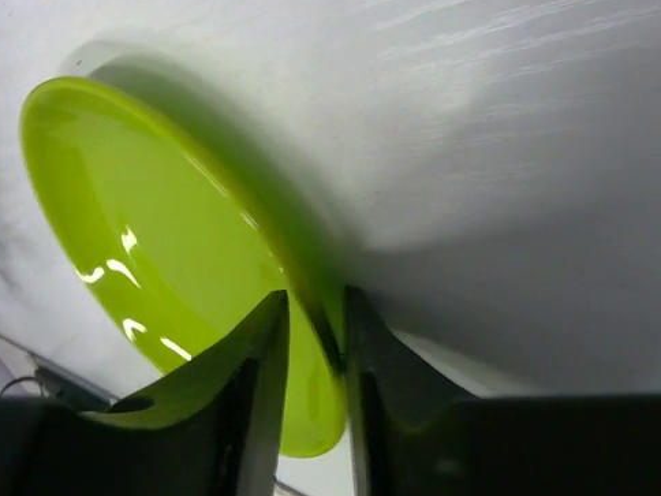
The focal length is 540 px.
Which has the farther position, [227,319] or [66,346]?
[66,346]

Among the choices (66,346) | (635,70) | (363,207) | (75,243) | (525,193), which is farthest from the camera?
(66,346)

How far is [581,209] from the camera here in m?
0.092

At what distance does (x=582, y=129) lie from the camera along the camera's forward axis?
0.083 m

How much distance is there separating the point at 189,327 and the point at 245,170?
107 millimetres

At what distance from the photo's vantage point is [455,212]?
109 mm

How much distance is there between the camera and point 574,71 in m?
0.079

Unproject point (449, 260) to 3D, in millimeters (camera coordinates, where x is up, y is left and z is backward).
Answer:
(-3, -26, -118)

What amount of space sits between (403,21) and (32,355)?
521 millimetres

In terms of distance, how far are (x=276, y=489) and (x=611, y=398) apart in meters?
0.285

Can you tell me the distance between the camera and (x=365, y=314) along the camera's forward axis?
0.387 feet

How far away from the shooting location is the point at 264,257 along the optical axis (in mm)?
161

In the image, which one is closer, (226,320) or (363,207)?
(363,207)

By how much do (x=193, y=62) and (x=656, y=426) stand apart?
0.126 metres

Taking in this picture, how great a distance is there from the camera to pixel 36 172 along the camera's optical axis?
20.4 cm

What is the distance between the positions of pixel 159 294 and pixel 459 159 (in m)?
0.167

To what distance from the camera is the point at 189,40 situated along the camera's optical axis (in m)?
0.127

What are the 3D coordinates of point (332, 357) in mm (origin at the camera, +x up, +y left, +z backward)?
(-30, -1, -150)

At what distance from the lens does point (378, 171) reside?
0.379 ft

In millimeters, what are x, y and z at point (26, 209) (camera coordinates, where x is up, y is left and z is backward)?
(20, 158, -279)

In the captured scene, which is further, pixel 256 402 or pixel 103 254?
pixel 103 254

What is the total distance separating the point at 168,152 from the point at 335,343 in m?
0.075

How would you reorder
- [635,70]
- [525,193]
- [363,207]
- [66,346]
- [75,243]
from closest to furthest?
[635,70], [525,193], [363,207], [75,243], [66,346]
